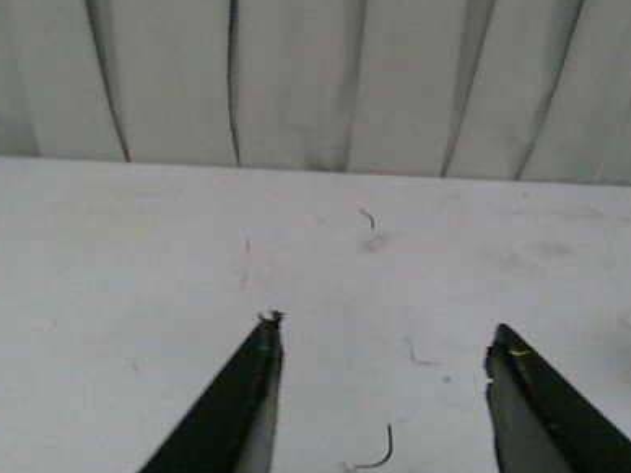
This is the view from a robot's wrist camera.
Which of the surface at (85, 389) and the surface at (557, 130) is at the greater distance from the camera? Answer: It's the surface at (557, 130).
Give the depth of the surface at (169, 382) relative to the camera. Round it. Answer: The depth is 48 centimetres.
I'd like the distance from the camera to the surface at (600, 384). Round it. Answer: Depth: 50 centimetres.
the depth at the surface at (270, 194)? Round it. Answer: Its depth is about 68 centimetres.
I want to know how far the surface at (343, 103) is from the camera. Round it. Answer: 65 centimetres or so.
